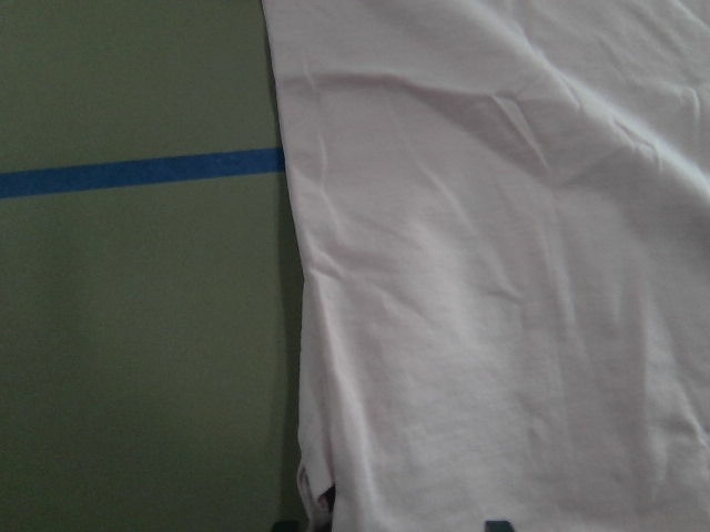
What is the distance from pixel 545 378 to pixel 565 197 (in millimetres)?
70

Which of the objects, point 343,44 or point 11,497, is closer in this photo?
point 11,497

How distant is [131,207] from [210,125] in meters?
0.043

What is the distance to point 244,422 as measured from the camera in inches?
6.64

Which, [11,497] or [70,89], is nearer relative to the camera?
[11,497]

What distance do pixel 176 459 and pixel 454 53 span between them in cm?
18.6

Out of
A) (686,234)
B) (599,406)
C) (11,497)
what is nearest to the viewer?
(11,497)

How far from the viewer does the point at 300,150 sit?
195 millimetres

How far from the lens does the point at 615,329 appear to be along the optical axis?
0.611ft

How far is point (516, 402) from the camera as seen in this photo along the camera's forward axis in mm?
177

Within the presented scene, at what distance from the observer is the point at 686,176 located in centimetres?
20.5

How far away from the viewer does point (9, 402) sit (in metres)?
0.165

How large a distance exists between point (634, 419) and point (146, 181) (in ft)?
0.631

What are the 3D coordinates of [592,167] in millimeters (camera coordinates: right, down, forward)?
(92, -39, 200)

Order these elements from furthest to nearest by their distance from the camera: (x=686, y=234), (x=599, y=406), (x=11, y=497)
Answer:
(x=686, y=234), (x=599, y=406), (x=11, y=497)

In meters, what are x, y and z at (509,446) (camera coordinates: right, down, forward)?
(0.052, 0.059, 0.172)

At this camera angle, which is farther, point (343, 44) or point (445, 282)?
point (343, 44)

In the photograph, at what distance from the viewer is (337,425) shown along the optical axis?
0.164 m

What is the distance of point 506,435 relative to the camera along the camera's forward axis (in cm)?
17.3

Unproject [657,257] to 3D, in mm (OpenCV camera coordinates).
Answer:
(114, -4, 195)

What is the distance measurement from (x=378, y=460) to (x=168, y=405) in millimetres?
71

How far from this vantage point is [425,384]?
0.174 metres

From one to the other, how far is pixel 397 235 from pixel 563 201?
2.64 inches
